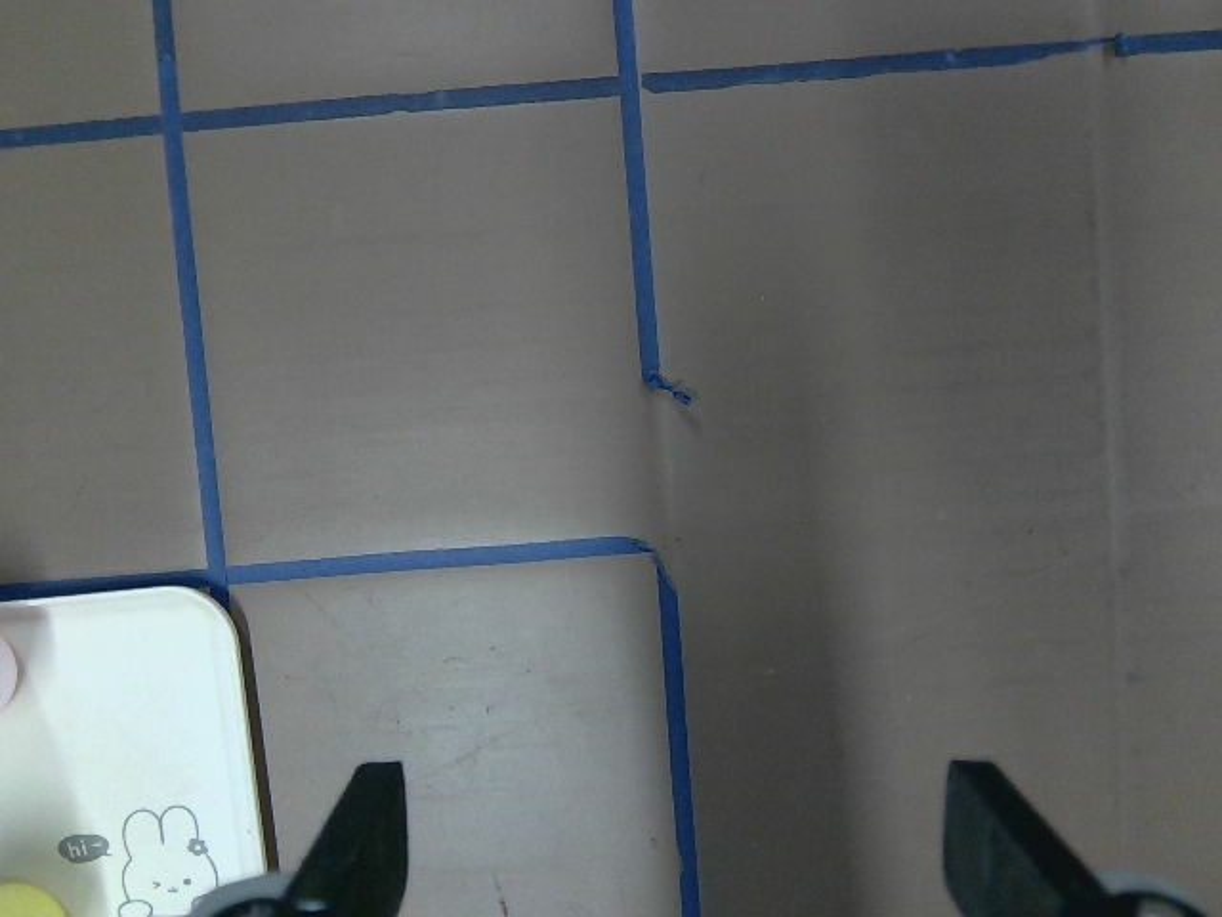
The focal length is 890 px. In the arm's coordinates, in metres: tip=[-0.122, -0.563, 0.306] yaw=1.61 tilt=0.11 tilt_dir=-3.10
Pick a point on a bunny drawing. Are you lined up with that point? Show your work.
Bunny drawing: pixel (172, 870)
Where the gripper would land: (644, 567)
Offset right in the picture ≈ -0.262 m
Offset up in the picture ≈ -0.163 m
Picture right, in the arm's axes = (cos(yaw), sin(yaw)) = (cos(1.61), sin(1.61)) = (-0.039, 0.999)
Picture up, in the arm's axes = (-sin(yaw), cos(yaw)) = (-0.999, -0.039)
Move = offset right × picture right + offset up × picture up = -0.262 × (-0.039, 0.999) + (-0.163) × (-0.999, -0.039) = (0.173, -0.255) m
Target = tip + move = (-0.122, -0.563) + (0.173, -0.255) = (0.051, -0.818) m
Distance to move = √(0.173² + (-0.255)²) = 0.308 m
Lined up (within 0.02 m)? 0.308 ≥ 0.02, so no
